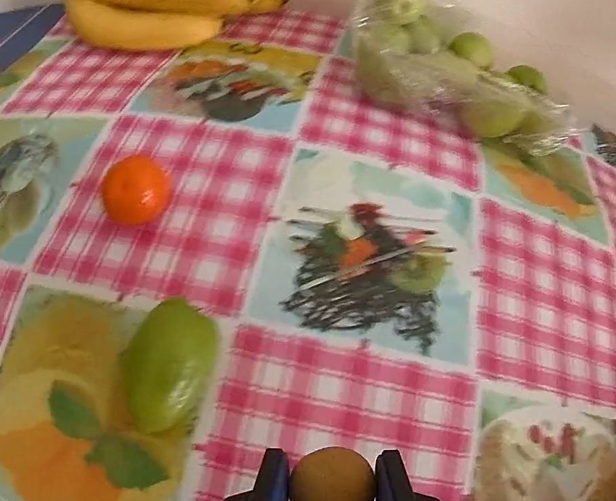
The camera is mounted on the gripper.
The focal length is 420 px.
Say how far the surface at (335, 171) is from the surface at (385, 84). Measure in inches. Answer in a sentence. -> distance from the surface at (335, 171) to the surface at (385, 84) is roughly 3.1 inches
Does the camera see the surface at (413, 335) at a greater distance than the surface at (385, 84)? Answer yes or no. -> no
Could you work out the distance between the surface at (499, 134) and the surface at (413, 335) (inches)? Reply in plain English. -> Straight-line distance, the surface at (499, 134) to the surface at (413, 335): 7.0 inches.
